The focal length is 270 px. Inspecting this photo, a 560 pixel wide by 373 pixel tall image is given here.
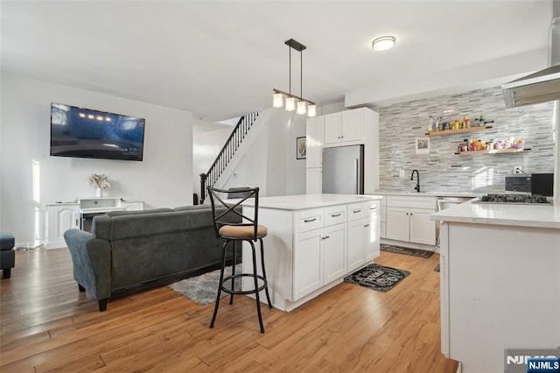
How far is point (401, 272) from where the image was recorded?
3.15 m

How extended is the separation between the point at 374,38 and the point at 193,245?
10.0 ft

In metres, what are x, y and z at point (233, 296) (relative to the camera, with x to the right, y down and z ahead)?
(-0.43, 1.01, 2.44)

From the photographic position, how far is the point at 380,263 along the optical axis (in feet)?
11.5

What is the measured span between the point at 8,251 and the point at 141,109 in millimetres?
3471

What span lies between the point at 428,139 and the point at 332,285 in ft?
10.6

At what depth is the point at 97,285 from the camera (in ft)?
7.11

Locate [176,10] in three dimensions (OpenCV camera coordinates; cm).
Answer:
(-100, -169, 255)

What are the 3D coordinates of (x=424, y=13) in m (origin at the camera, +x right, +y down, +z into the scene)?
(1.42, -1.69, 2.60)

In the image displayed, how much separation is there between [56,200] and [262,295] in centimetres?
425

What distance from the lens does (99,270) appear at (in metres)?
2.18

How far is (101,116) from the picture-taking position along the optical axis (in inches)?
188

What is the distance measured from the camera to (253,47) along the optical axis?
10.7ft

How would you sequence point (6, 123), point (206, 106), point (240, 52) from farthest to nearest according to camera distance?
point (206, 106), point (6, 123), point (240, 52)

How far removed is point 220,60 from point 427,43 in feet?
8.55

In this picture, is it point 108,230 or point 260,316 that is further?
point 108,230

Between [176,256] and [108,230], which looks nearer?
[108,230]

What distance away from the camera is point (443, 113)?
4.38 metres

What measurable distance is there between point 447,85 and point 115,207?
5.94 m

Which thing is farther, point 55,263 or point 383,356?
point 55,263

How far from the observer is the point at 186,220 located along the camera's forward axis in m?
2.70

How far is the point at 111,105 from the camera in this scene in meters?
5.11

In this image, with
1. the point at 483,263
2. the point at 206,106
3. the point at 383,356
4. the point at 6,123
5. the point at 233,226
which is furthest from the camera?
the point at 206,106
